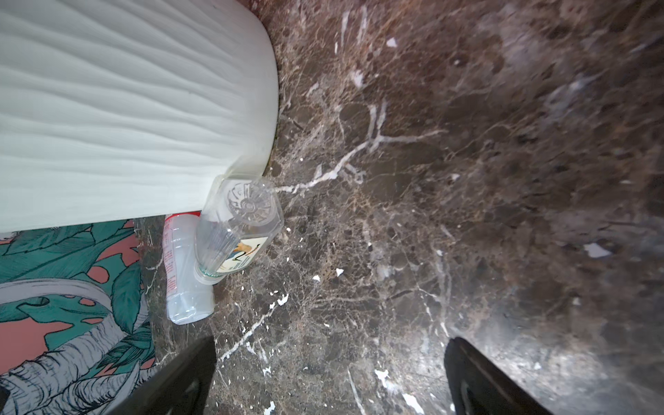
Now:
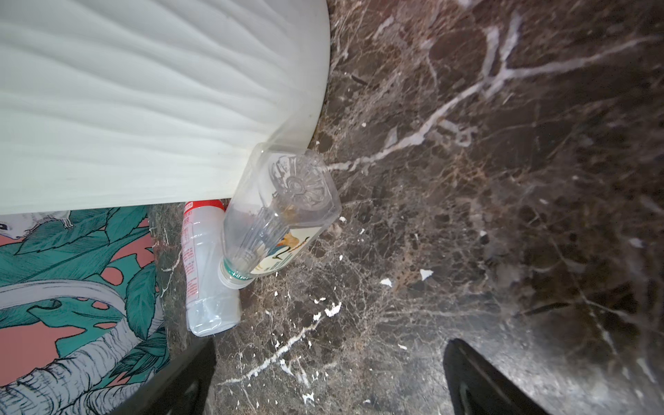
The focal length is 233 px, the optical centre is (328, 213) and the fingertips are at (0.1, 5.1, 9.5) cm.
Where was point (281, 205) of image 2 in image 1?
[235, 222]
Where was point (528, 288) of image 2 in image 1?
[392, 281]
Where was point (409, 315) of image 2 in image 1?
[330, 302]
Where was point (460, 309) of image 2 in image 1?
[358, 296]
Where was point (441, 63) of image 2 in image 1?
[346, 123]
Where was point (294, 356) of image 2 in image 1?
[256, 338]
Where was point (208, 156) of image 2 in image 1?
[180, 185]
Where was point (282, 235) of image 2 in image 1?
[236, 244]
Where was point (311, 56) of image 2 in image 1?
[260, 107]
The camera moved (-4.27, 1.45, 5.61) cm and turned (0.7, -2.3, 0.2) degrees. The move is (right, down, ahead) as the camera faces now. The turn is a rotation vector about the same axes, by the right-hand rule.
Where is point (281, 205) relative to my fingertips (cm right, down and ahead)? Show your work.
In image 1: (235, 222)
Lens distortion: small
Without the rotation = (235, 222) rotated by (-0.7, 2.3, -0.2) degrees = (246, 225)
Shift in x = 246 - 281 = -35 px
Pixels from centre = 246 - 328 = -82 px
Depth = (focal length · move right - pixels from centre · move ahead) / shift = (233 · (-4.27) - (-82) · 5.61) / (-35) = (-994.91 - (-460.02)) / (-35) = -534.89 / (-35) = 15.3 cm
Right of the camera = (x - centre x) · depth / focal length = (281 - 328) · 15.3 / 233 = -3.1 cm
Down from the camera = (y - centre y) · depth / focal length = (205 - 213) · 15.3 / 233 = -0.5 cm
Offset = (right, down, depth) - fingertips = (-3.1, -0.5, 15.3) - (0.1, 5.1, 9.5) = (-3.2, -5.6, 5.8) cm
Between the fingers? no
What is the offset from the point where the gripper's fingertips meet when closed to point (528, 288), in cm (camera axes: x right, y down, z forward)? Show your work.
In image 1: (392, 281)
Lens distortion: small
Without the rotation = (392, 281) rotated by (-0.7, 2.3, -0.2) degrees = (403, 285)
Shift in x = 403 - 528 = -125 px
Pixels from centre = 403 - 328 = 75 px
Depth = (focal length · move right - pixels from centre · move ahead) / shift = (233 · (-4.27) - 75 · 5.61) / (-125) = (-994.91 - 420.75) / (-125) = -1415.66 / (-125) = 11.3 cm
Right of the camera ≈ 9.7 cm
Down from the camera ≈ 3.4 cm
Offset = (right, down, depth) - fingertips = (9.7, 3.4, 11.3) - (0.1, 5.1, 9.5) = (9.6, -1.7, 1.8) cm
Between the fingers? no
